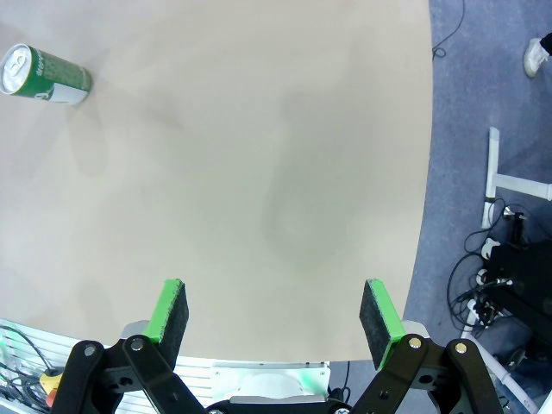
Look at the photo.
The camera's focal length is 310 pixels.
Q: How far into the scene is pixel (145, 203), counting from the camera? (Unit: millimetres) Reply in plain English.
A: Pixel (145, 203) is at a depth of 371 millimetres.
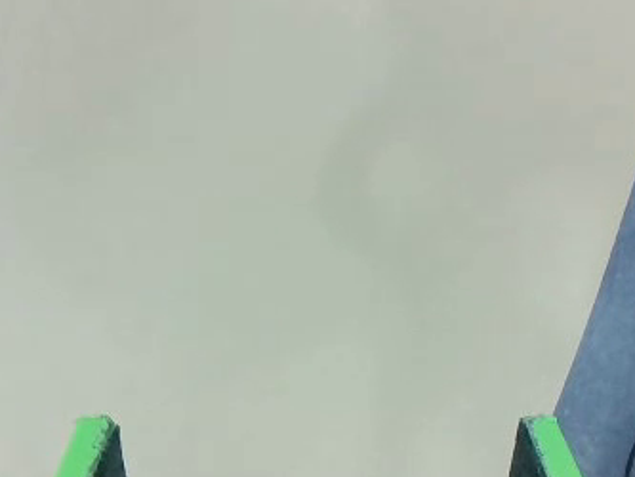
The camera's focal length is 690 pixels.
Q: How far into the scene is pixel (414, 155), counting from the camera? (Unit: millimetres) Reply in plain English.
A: Pixel (414, 155) is at a depth of 395 millimetres.
